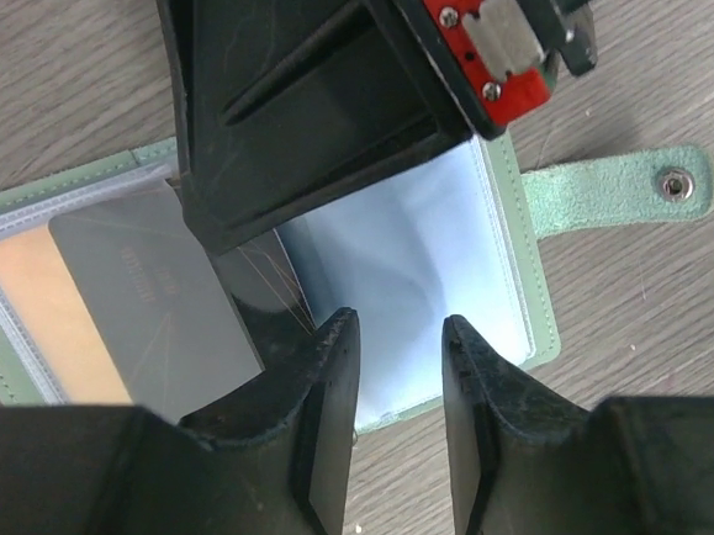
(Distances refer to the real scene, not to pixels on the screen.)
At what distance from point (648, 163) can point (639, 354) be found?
0.240ft

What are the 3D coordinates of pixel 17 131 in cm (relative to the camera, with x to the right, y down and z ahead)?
(-8.7, -3.5, 14.4)

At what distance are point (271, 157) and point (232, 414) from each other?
0.173 feet

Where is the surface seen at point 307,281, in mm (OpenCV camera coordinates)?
(-14, 4, 156)

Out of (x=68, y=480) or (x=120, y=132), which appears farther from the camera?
(x=120, y=132)

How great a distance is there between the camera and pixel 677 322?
18.1 cm

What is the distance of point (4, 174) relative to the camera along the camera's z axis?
0.482 ft

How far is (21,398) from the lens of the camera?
0.536 feet

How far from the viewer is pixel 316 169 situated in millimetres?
106

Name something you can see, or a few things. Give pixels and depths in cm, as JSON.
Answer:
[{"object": "green card holder", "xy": [613, 187], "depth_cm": 15.6}, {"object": "dark grey card", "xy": [149, 295], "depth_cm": 14.4}]

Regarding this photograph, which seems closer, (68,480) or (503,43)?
(68,480)

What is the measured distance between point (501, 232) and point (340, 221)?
0.162 ft

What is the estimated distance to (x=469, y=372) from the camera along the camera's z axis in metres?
0.096

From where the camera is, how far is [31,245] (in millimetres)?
152

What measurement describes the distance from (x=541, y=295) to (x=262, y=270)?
89 mm

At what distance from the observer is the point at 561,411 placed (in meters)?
0.076

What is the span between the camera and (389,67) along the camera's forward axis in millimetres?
89
